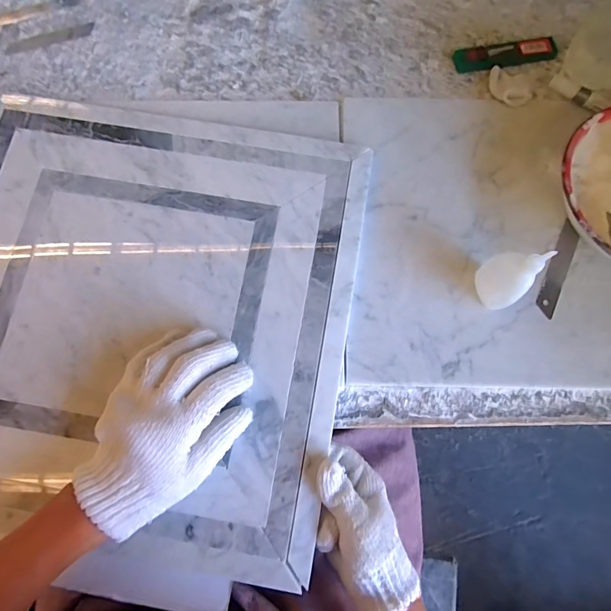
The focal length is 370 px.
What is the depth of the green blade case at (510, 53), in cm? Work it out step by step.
Edge pixels: (452, 62), (556, 47)
Actual size ≈ 11.9 cm
Size in pixels = sqrt((556 - 452)^2 + (62 - 47)^2) = 105 px
Depth = focal length * actual size / size in pixels = 370 * 11.9 / 105 = 41.9 cm
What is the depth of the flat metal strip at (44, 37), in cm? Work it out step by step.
Edge pixels: (6, 49), (93, 27)
Actual size ≈ 10.4 cm
Size in pixels = sqrt((93 - 6)^2 + (49 - 27)^2) = 90 px
Depth = focal length * actual size / size in pixels = 370 * 10.4 / 90 = 42.8 cm
